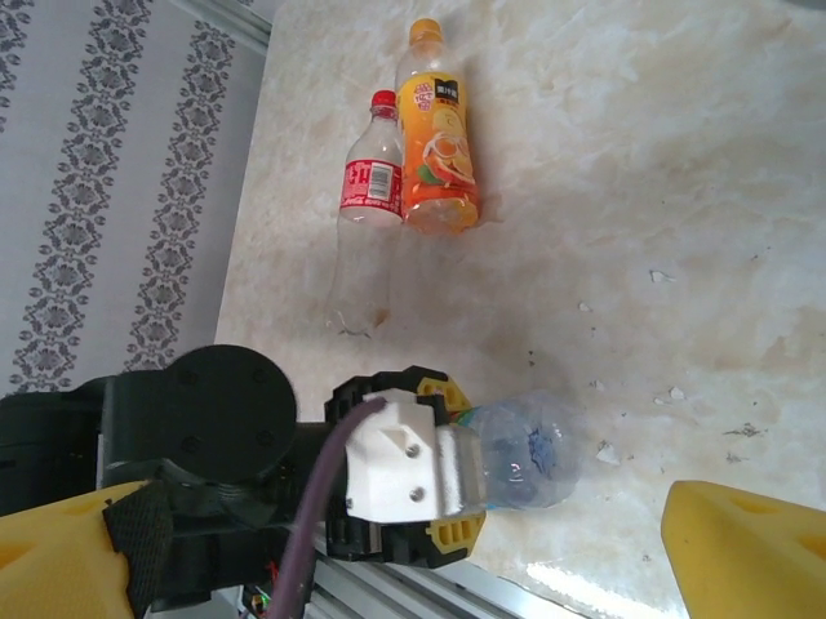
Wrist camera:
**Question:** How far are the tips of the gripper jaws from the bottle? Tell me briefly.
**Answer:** The bottle is 23.0 centimeters away.

